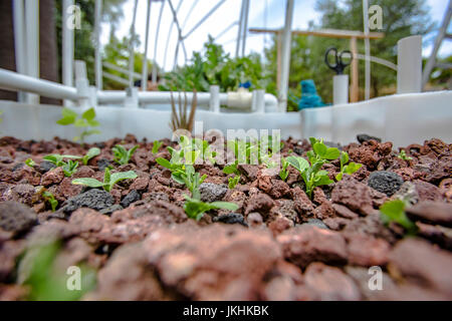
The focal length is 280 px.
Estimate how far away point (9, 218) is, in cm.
27.9
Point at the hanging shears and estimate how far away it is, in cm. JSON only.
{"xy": [339, 59], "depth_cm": 90.6}
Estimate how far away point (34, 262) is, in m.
0.253
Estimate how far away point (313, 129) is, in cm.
92.5
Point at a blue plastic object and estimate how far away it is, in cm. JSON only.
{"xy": [309, 95], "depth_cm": 104.2}
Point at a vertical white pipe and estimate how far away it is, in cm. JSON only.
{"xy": [409, 64], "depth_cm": 65.3}
